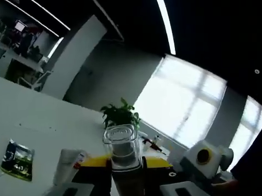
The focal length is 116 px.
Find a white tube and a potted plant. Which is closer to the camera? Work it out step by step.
White tube: at (81, 157), depth ≈ 28.8 cm
Potted plant: at (120, 115), depth ≈ 107.6 cm
Comparison: 28.8 < 107.6
Closer: white tube
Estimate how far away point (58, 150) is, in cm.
43.7
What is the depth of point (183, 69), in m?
2.493
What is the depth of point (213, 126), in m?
1.877
